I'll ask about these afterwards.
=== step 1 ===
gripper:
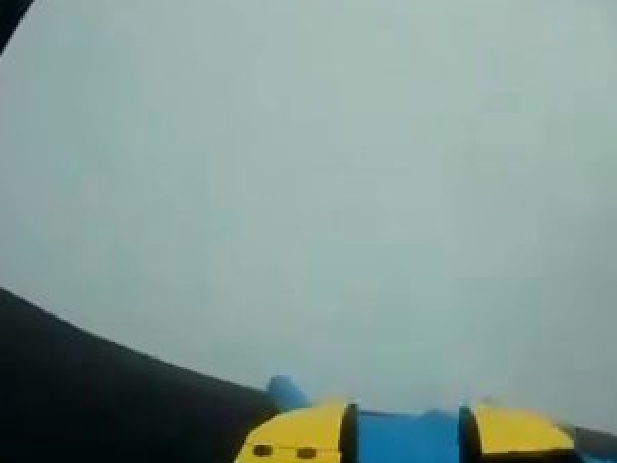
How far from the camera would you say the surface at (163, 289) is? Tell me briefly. It's 0.591m away.
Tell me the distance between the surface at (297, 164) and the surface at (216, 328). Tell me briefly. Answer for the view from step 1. 0.267m
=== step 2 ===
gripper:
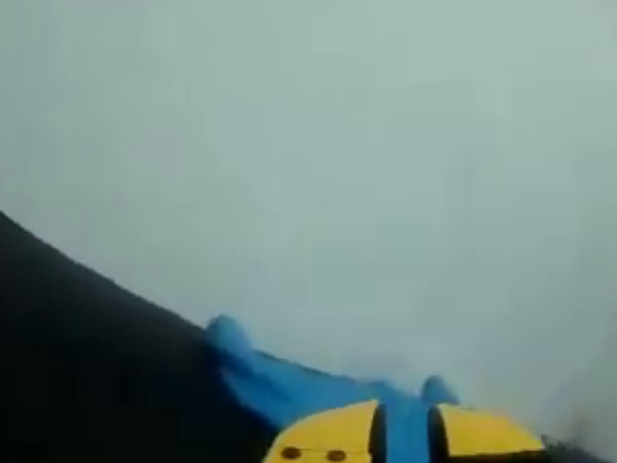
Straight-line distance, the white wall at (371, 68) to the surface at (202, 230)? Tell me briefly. About 0.338m, straight-line.
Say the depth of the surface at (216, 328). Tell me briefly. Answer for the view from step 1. Roughly 0.597m.
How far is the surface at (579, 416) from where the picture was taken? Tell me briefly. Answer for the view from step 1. The camera is 0.684m from the surface at (579, 416).
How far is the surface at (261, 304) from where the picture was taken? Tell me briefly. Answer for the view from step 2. Its depth is about 0.585m.
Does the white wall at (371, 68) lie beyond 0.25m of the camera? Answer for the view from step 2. yes
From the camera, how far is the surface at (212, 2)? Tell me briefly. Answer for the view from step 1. It's about 0.651m away.
